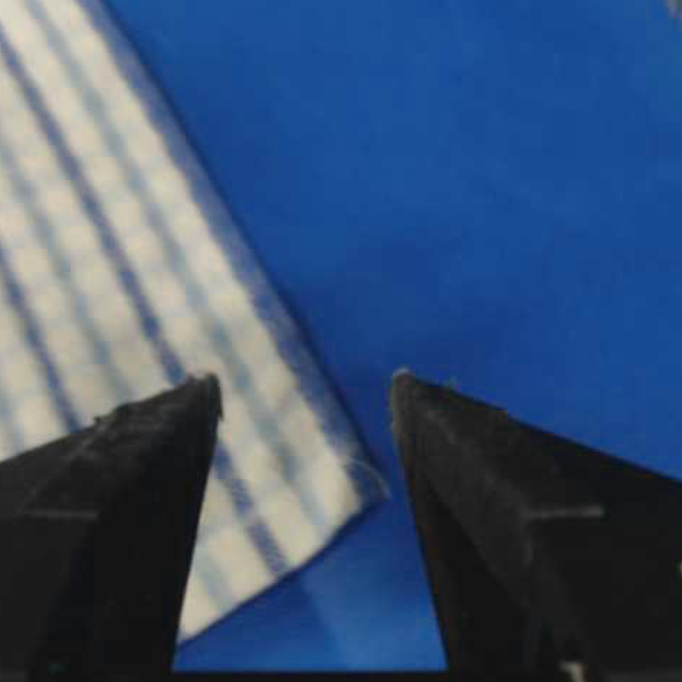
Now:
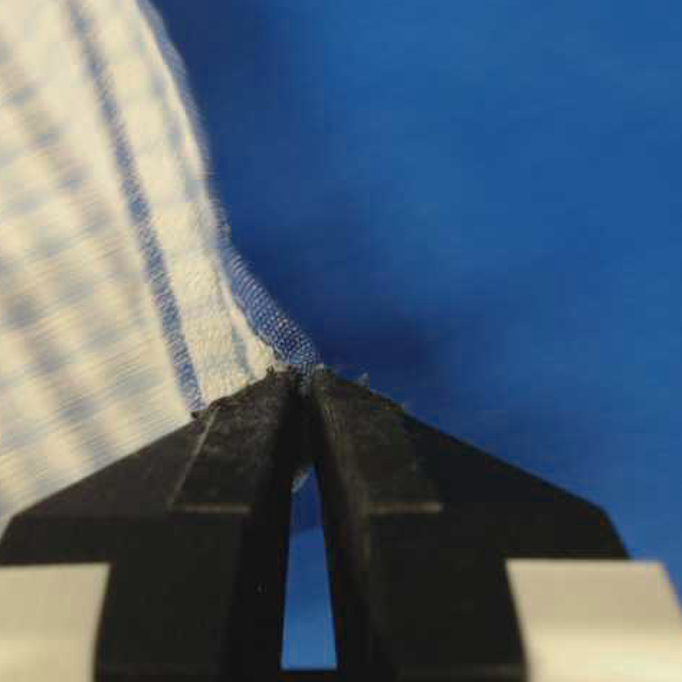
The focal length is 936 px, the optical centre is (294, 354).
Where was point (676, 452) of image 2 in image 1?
hidden
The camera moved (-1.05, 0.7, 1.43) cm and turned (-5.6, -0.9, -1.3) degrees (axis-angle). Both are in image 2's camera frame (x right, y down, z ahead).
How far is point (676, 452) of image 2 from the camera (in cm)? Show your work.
Match in image 1: hidden, so can't triangulate
Depth ≈ 20.2 cm
